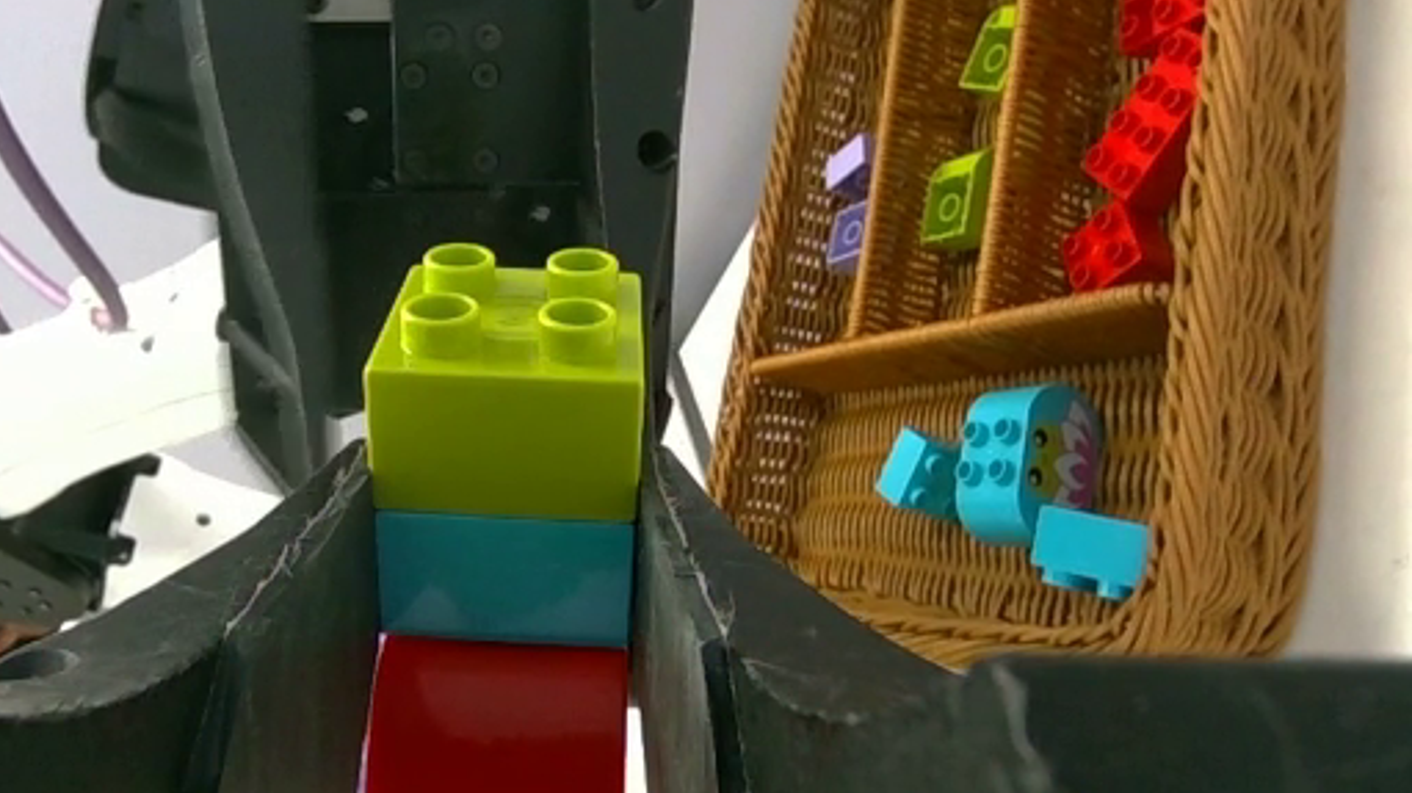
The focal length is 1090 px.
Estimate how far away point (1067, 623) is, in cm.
40.3
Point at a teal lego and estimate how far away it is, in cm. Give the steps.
Pixel: (1034, 440)
Edge pixels: (1029, 388), (1029, 542)
Size in pixels = 542 − 388 = 154 px
True size ≈ 5.8 cm
Depth = focal length × true size / size in pixels = 1090 × 5.8 / 154 = 41.1 cm
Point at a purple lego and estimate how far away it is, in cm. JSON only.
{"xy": [849, 167], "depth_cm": 58.0}
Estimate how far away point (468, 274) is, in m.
0.137
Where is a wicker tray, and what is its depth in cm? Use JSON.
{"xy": [1200, 371], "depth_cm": 32.1}
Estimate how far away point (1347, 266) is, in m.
0.352
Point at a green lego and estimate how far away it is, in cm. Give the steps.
Pixel: (507, 371)
Edge pixels: (365, 374), (644, 387)
Size in pixels = √((644 − 365)² + (387 − 374)²) = 279 px
True size ≈ 3.1 cm
Depth = focal length × true size / size in pixels = 1090 × 3.1 / 279 = 12.1 cm
